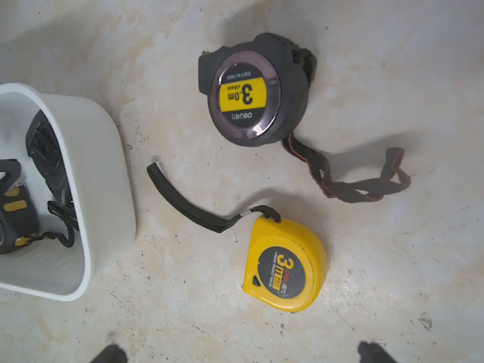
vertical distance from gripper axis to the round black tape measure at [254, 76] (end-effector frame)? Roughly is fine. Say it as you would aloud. up by fifty-eight millimetres
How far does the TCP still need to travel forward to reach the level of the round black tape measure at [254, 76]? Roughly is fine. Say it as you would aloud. one hundred fifteen millimetres
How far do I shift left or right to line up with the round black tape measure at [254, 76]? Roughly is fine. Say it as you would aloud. right by four millimetres
